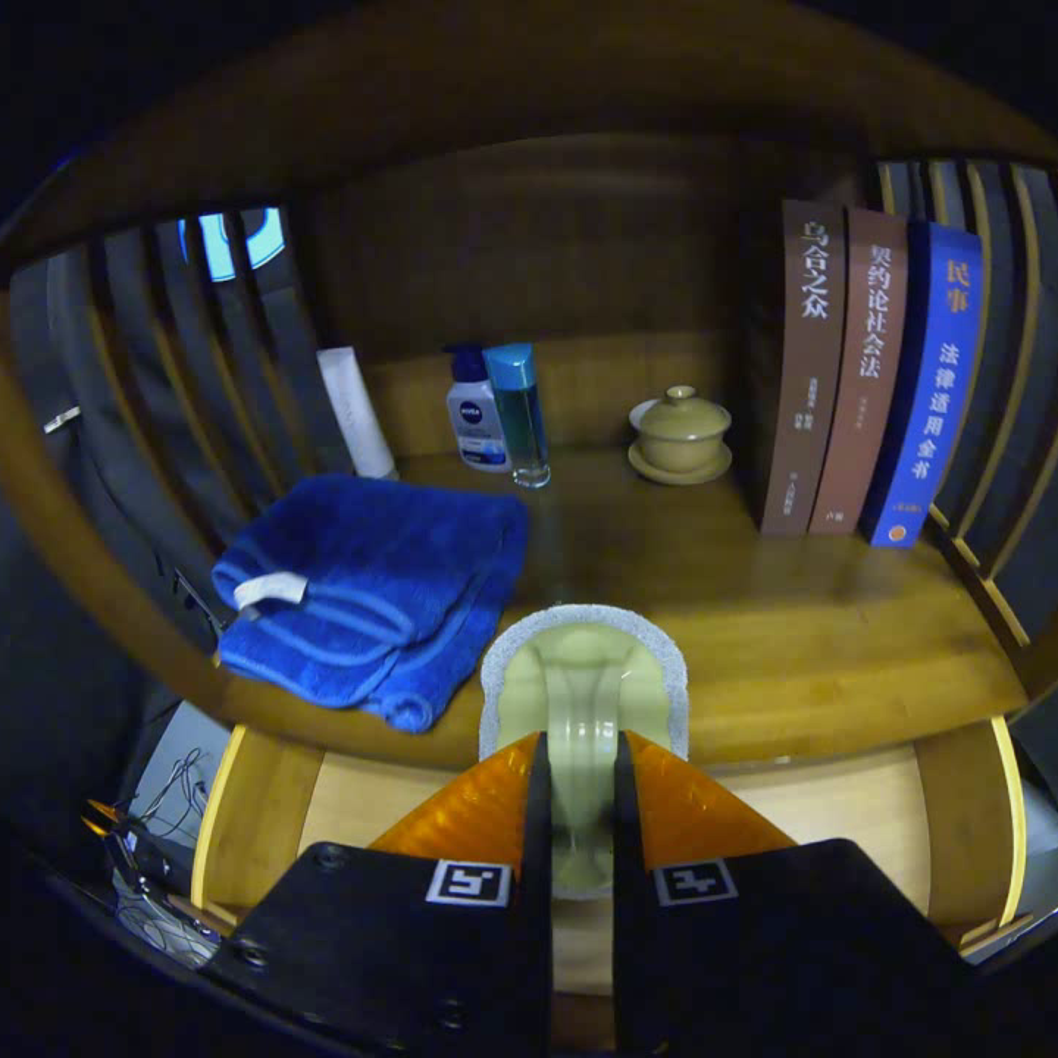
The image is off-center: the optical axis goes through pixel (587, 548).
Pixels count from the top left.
xyz of the lidded ceramic cup relative to the camera, in centimeters, axes x right, y down, z forward.
Answer: (7.4, -9.9, 35.1)
